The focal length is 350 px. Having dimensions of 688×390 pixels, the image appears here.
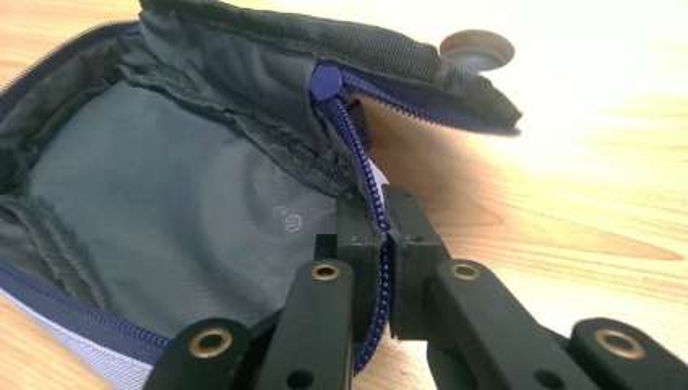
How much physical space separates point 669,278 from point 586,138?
0.080 m

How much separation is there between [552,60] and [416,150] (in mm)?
119

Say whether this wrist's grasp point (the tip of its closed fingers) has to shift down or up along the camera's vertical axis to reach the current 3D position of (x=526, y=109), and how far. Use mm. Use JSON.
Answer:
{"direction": "up", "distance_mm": 57}

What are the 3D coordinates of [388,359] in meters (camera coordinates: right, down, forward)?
(0.018, 0.066, 0.141)

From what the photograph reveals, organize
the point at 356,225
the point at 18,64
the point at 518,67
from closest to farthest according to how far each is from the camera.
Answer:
the point at 356,225 → the point at 518,67 → the point at 18,64

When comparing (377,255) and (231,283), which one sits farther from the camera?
(231,283)

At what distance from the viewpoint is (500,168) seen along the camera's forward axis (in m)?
0.187

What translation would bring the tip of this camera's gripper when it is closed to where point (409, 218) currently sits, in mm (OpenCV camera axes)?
(8, 0, -22)

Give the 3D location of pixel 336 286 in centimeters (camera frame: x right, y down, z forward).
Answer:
(-0.1, 1.8, 6.7)

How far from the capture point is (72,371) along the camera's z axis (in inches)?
5.97

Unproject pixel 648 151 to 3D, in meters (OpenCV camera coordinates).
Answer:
(0.159, -0.022, 0.182)

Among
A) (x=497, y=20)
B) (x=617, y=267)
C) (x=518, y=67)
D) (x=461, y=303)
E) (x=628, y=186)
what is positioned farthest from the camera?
(x=497, y=20)

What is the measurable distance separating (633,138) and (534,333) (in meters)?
0.191

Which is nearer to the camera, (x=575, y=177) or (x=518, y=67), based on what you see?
(x=575, y=177)

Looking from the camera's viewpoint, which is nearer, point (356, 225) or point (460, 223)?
point (356, 225)

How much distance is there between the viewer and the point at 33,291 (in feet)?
0.302

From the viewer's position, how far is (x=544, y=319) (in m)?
0.142

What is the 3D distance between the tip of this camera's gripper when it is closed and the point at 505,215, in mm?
92

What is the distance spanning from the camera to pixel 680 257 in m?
0.151

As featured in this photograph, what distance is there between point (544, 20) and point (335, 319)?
289 millimetres

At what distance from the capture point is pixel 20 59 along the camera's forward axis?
1.002 ft

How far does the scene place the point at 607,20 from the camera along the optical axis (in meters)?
0.248

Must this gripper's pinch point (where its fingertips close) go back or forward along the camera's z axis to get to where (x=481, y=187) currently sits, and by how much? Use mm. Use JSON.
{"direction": "forward", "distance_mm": 69}

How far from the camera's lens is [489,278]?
2.74 inches

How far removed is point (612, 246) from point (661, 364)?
0.423ft

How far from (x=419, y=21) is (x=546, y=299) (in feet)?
0.721

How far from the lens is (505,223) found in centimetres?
16.9
